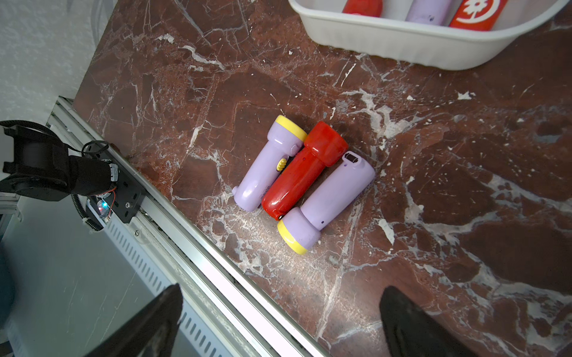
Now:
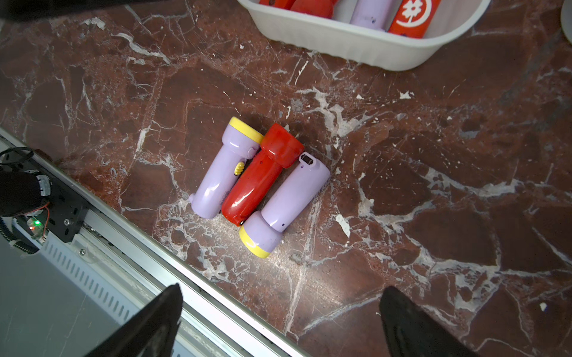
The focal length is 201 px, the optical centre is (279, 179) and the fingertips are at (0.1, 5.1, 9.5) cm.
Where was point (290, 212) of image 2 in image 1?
[330, 210]
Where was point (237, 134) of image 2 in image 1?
[282, 131]
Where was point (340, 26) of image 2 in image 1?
[393, 23]
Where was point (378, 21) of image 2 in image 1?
[437, 19]
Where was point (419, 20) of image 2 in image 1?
[484, 15]
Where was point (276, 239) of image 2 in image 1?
[314, 236]
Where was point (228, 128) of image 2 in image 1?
[274, 126]
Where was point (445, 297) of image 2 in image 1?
[513, 326]
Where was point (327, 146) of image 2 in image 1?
[373, 147]
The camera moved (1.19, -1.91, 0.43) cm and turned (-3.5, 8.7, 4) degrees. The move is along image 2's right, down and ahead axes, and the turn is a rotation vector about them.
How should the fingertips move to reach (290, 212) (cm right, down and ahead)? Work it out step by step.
Match in image 1: (330, 210)
Lens distortion: small
With the camera's turn undone = (330, 210) rotated by (3.5, -8.7, -4) degrees = (300, 194)
Disparity in y = 194 − 212 = -18 px
Pixels from centre = 194 − 179 = 15 px
Depth = (focal length × move down − pixels from centre × move ahead) ÷ disparity = (201 × (-1.91) − 15 × 0.43) ÷ (-18) = (-383.91 − 6.45) ÷ (-18) = -390.36 ÷ (-18) = 21.7 cm
Right of the camera ≈ 1.2 cm
Down from the camera ≈ 3.3 cm
Offset = (right, down, depth) − fingertips = (1.2, 3.3, 21.7) − (0.1, 5.1, 9.5) = (1.1, -1.8, 12.2) cm
Between the fingers? no
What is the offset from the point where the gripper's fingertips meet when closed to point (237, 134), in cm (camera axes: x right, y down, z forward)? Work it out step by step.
Match in image 1: (282, 131)
Lens distortion: small
With the camera's turn undone = (282, 131) rotated by (3.5, -8.7, -4) degrees = (247, 118)
Disparity in y = 118 − 134 = -16 px
Pixels from centre = 118 − 179 = -61 px
Depth = (focal length × move down − pixels from centre × move ahead) ÷ disparity = (201 × (-1.91) − (-61) × 0.43) ÷ (-16) = (-383.91 − (-26.23)) ÷ (-16) = -357.68 ÷ (-16) = 22.4 cm
Right of the camera ≈ -4.7 cm
Down from the camera ≈ -4.7 cm
Offset = (right, down, depth) − fingertips = (-4.7, -4.7, 22.4) − (0.1, 5.1, 9.5) = (-4.8, -9.8, 12.9) cm
Between the fingers? no
